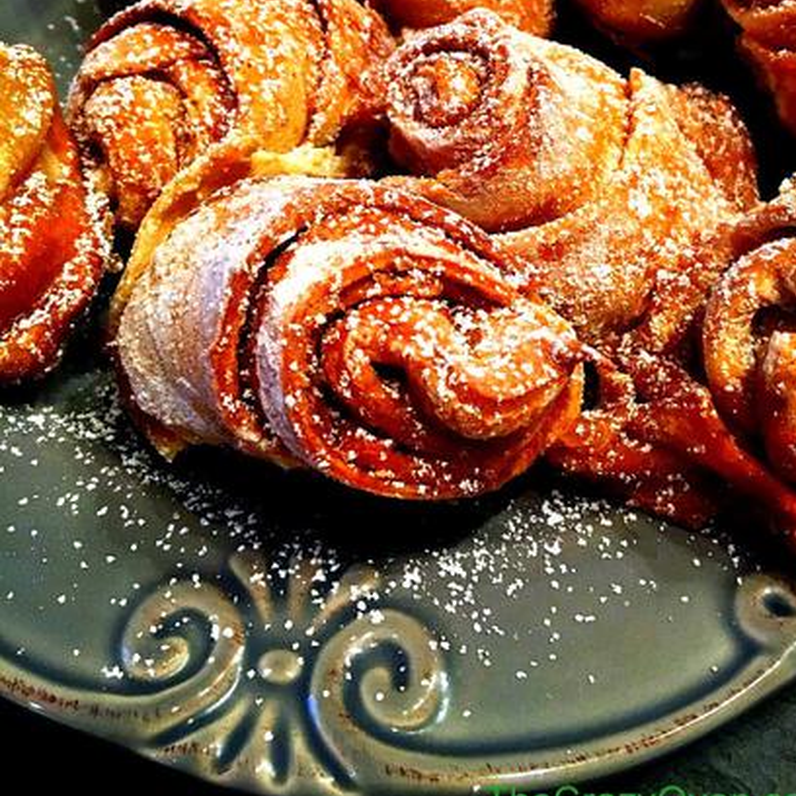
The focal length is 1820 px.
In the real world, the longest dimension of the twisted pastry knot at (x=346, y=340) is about 9.0 cm.
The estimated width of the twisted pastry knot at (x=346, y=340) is 5.6 cm.
